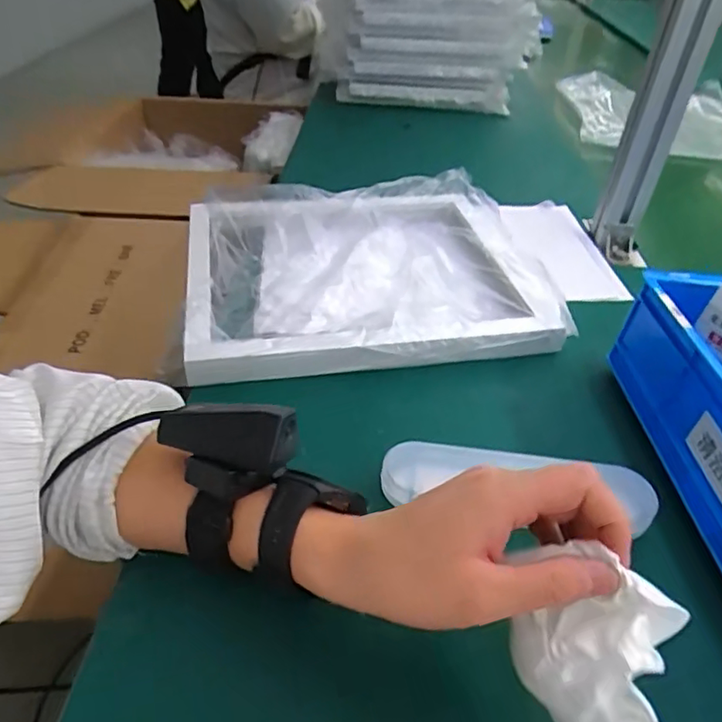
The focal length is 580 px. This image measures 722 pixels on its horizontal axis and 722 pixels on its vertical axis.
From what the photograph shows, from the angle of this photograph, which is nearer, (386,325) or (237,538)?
(237,538)

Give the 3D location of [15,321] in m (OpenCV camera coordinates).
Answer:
(-0.447, -0.051, 0.753)

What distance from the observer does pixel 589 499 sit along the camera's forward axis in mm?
261

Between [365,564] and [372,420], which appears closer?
[365,564]

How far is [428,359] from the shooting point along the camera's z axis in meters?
0.50

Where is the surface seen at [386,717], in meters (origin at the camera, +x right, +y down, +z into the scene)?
(0.013, 0.183, 0.302)

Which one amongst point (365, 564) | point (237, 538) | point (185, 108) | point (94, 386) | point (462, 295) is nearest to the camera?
point (365, 564)

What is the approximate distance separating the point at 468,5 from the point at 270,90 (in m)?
0.94

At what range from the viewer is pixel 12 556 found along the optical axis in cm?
28.5

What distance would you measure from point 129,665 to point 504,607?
0.661 feet

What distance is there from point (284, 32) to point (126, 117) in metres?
0.47

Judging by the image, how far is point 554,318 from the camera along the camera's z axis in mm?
510

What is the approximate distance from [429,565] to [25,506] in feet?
0.65

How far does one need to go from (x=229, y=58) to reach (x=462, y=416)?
5.371 ft

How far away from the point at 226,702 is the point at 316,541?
0.11 m

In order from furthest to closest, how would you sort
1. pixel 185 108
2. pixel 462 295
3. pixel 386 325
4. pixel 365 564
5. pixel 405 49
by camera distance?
pixel 185 108 → pixel 405 49 → pixel 462 295 → pixel 386 325 → pixel 365 564

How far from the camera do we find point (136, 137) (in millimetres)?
1377

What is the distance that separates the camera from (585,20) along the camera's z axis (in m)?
1.89

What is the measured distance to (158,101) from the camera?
148.3 cm

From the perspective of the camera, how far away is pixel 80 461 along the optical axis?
33.0 cm

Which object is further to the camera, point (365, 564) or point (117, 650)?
point (117, 650)

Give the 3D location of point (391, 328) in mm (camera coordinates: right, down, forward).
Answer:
(26, -27, 492)

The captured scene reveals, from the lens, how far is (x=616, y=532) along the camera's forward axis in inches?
10.31
